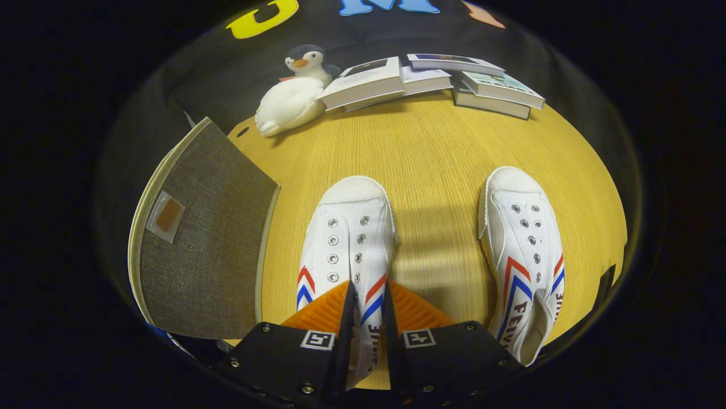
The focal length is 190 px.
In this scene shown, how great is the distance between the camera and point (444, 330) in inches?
2.44

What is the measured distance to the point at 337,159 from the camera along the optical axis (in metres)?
0.281

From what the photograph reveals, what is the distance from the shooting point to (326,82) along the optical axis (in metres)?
0.351

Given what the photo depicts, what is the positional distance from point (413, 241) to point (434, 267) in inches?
1.54

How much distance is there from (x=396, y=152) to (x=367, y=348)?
265 millimetres

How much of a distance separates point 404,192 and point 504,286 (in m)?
0.161

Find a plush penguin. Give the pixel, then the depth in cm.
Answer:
(295,94), 28.7 cm

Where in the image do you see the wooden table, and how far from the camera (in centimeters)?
(437, 153), 23.5 centimeters

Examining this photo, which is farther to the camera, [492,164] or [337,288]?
[492,164]

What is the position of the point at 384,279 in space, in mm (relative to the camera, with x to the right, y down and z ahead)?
(12, 59, 132)

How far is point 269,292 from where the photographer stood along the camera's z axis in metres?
0.203

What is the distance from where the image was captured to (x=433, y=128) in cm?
25.9

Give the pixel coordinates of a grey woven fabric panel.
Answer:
[207, 250]

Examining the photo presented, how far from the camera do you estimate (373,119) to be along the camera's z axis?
307 mm

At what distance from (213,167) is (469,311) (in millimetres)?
321

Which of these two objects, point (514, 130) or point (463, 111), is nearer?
point (514, 130)

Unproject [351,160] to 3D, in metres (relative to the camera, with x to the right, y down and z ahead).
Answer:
(-0.025, -0.089, 0.271)

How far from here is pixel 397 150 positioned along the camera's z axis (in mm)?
256

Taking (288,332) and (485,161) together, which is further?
(485,161)

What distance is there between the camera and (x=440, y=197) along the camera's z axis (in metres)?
0.204
